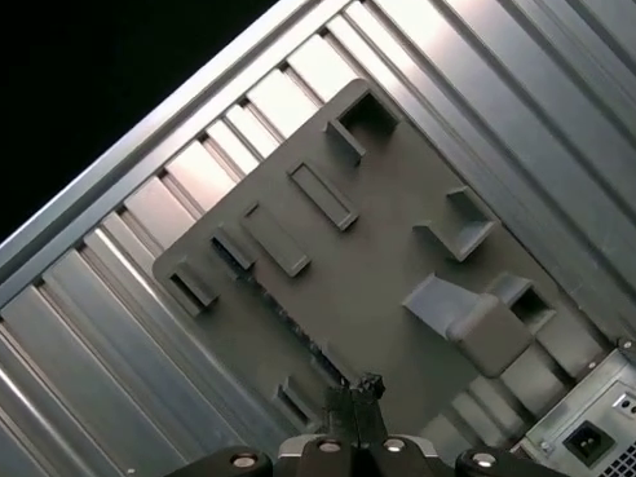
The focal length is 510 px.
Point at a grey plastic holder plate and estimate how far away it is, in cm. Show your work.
Position in the image: (300, 268)
Endpoints: (253, 172), (455, 394)
Apparent span = √((455 - 253)² + (394 - 172)²) = 300 px
True span ≈ 21.6 cm
Depth = focal length × true span / apparent span = 510 × 21.6 / 300 = 36.7 cm
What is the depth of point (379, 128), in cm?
37.4
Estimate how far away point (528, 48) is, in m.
0.385
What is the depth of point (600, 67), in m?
0.385
